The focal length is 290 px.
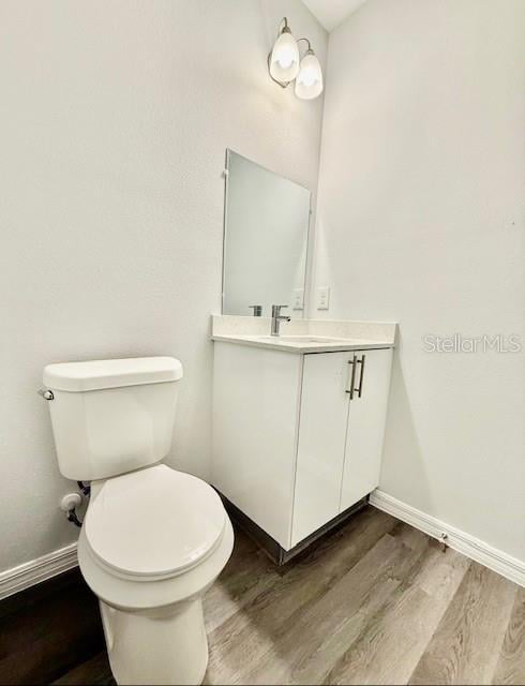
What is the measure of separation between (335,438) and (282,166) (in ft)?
4.53

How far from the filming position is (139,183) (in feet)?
3.57

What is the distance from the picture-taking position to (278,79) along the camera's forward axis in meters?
1.37

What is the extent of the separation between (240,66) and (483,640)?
232 cm

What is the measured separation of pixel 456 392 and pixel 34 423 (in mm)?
1603

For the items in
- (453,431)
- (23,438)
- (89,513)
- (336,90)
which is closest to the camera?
(89,513)

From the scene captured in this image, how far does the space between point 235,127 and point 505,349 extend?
148cm

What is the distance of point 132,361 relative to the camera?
1.04 m

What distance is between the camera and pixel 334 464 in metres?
1.18

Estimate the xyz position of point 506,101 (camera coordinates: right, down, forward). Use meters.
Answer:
(0.91, -0.90, 1.07)

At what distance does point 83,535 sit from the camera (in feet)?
2.44

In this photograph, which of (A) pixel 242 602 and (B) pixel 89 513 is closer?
(B) pixel 89 513

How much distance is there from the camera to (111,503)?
790 millimetres

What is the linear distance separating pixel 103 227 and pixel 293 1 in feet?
5.13

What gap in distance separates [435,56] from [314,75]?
1.70 ft

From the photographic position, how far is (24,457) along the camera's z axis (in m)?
0.95

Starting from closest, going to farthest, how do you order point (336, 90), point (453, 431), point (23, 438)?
point (23, 438)
point (453, 431)
point (336, 90)

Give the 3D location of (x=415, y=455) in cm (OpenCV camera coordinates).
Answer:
(72, 52, 135)

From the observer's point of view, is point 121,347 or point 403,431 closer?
point 121,347

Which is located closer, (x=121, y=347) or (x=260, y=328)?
(x=121, y=347)

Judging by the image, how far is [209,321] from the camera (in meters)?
1.35

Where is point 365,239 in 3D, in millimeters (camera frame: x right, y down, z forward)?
(538, -538, 1501)

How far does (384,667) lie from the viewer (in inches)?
31.2
